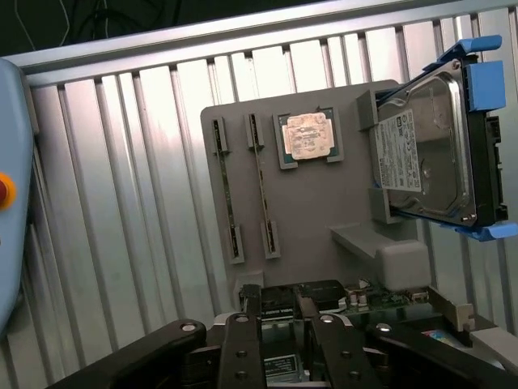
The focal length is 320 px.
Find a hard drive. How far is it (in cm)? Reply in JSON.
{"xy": [434, 149], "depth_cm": 21.2}
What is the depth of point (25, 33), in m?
1.153
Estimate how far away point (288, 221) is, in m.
0.332
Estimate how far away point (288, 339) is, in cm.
34.5
